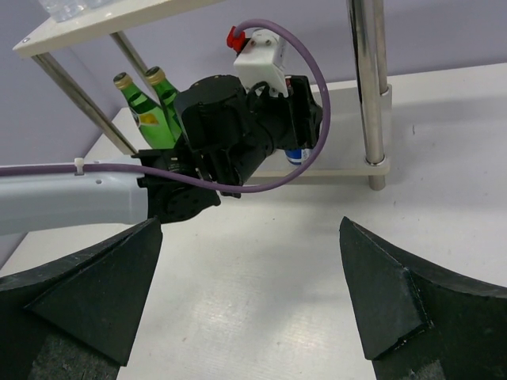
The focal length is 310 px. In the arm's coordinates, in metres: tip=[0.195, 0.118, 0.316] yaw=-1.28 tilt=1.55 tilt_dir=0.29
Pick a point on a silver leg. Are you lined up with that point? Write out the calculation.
Silver leg: pixel (361, 13)
Where the gripper would land if lowered vertically: (346, 353)
Error right in the image ≈ 0.096 m
Error up in the image ≈ 0.236 m
Image right, in the arm's axes = (cos(yaw), sin(yaw)) = (cos(-1.28), sin(-1.28)) = (0.287, -0.958)
Image up, in the arm's axes = (-sin(yaw), cos(yaw)) = (0.958, 0.287)
Move = error right · image right + error up · image up = 0.096 · (0.287, -0.958) + 0.236 · (0.958, 0.287) = (0.254, -0.024) m
Target = tip + move = (0.195, 0.118) + (0.254, -0.024) = (0.449, 0.094) m
Distance to move = √(0.254² + (-0.024)²) = 0.255 m
Lined up (within 0.02 m)? 0.255 ≥ 0.02, so no
